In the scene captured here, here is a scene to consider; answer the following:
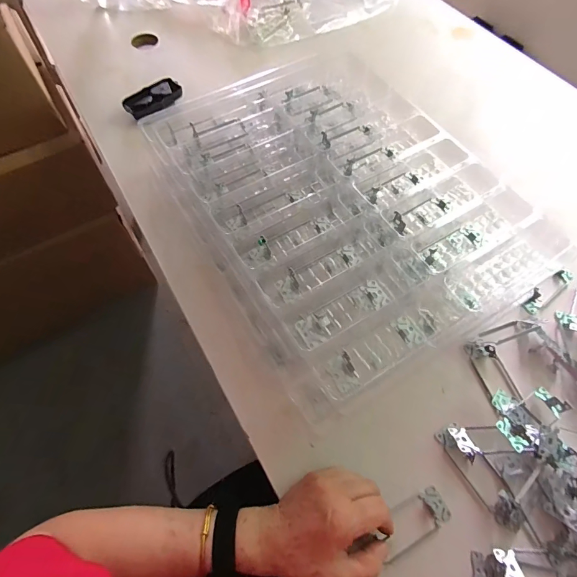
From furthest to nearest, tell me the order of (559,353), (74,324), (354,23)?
(74,324) → (354,23) → (559,353)

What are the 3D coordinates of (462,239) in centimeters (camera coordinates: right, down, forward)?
(20.8, -6.1, 43.6)

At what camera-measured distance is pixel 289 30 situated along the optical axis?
761mm

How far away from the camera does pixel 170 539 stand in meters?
0.331

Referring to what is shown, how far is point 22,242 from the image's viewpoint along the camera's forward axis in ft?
2.885

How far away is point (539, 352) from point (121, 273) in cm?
96.9

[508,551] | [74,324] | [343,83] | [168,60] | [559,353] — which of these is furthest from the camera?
[74,324]

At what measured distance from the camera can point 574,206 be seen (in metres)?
0.593

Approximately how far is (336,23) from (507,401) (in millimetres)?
822

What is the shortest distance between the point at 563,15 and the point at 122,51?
4.671 feet

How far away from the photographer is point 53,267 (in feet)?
3.087

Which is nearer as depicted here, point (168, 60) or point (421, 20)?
point (168, 60)

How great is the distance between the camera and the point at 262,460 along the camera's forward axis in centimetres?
40.9

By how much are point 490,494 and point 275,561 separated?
253 mm

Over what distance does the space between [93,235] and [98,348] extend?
1.044 feet

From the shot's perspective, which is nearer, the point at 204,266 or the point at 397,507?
the point at 397,507

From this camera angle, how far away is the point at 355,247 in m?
0.420

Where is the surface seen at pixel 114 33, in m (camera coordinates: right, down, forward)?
(-0.383, -0.559, 0.740)

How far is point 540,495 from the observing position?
0.415m

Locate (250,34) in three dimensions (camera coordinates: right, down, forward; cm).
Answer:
(-8.3, -55.0, 74.4)

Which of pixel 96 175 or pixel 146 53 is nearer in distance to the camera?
pixel 146 53

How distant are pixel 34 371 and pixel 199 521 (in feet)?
2.742

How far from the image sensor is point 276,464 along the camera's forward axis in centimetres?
41.0
